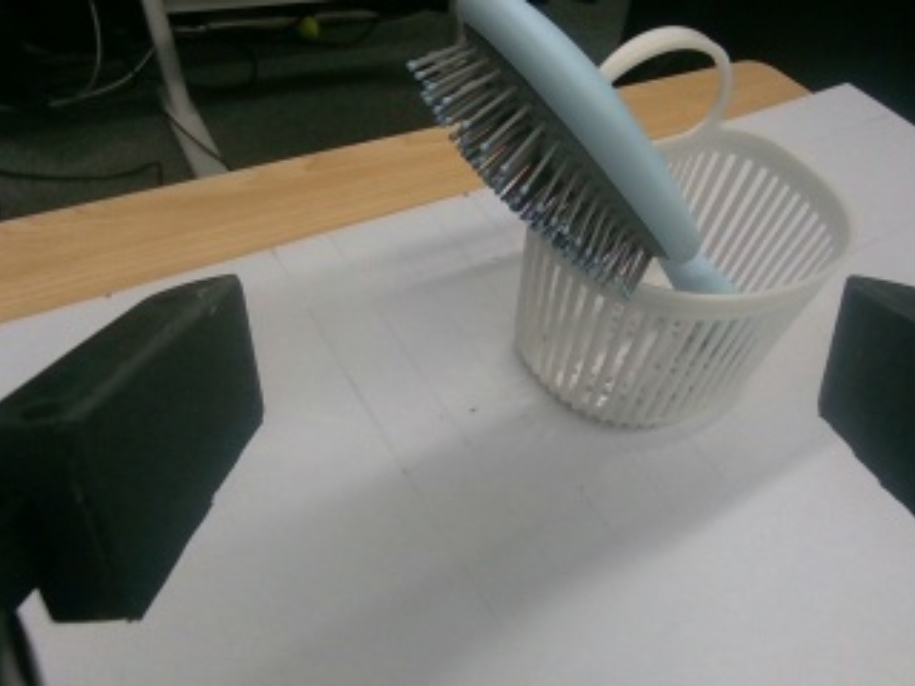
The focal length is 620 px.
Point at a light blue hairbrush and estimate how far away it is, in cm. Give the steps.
Location: (553, 144)
Edges: (519, 209), (631, 116)
Apparent size = sqrt((631 - 519)**2 + (209 - 116)**2) = 146 px
True size ~ 3.9 cm
Distance = focal length * true size / apparent size = 620 * 3.9 / 146 = 16.6 cm
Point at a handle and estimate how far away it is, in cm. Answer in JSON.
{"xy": [670, 38], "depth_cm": 23.3}
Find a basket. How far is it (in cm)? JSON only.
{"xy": [644, 358], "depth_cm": 24.2}
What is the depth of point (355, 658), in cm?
21.0
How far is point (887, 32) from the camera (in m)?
0.615
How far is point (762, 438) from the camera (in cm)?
29.7
